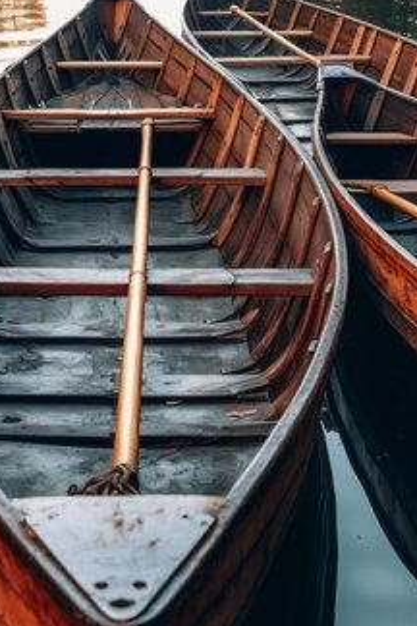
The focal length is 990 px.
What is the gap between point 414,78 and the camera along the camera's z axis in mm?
14422

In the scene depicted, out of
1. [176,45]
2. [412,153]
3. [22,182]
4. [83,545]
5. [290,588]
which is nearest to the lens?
[83,545]

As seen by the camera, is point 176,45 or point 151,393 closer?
point 151,393

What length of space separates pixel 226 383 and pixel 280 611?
1.60 metres

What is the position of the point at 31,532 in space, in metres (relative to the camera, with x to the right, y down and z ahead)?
(-0.64, 0.79, 3.52)

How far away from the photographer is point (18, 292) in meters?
6.81

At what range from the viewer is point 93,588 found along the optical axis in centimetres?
325

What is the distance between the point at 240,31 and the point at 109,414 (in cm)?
1405

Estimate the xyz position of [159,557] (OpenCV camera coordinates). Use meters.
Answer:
(-0.17, 0.84, 3.40)

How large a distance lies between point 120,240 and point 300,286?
3.05m

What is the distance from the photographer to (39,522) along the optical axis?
11.7 ft

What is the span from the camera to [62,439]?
5.93 m

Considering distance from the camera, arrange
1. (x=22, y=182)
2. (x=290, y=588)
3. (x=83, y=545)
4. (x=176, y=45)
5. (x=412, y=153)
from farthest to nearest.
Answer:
1. (x=176, y=45)
2. (x=412, y=153)
3. (x=22, y=182)
4. (x=290, y=588)
5. (x=83, y=545)

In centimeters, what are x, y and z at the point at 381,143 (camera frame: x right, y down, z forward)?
(185, -182, 1082)

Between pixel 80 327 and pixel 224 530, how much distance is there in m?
4.11

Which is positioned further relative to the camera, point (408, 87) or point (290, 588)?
point (408, 87)

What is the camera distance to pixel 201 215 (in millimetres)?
9931

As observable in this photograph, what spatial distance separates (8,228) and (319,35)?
36.7 ft

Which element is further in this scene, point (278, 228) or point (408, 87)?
point (408, 87)

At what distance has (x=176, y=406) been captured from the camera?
21.2ft

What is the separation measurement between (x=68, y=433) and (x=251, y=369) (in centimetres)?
155

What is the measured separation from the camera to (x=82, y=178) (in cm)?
937

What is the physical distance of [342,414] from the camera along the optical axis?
27.0ft
